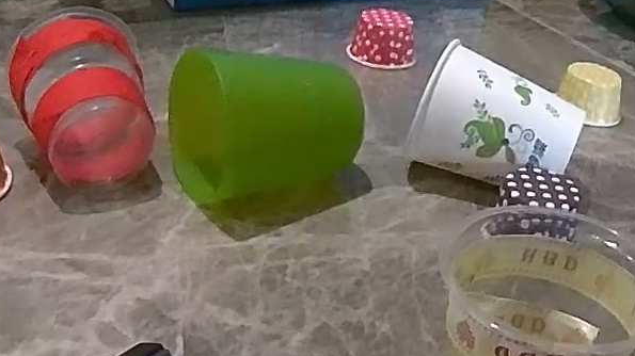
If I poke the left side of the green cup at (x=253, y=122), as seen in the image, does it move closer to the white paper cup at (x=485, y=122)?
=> yes
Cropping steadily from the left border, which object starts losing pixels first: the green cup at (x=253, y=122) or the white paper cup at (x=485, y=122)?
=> the green cup
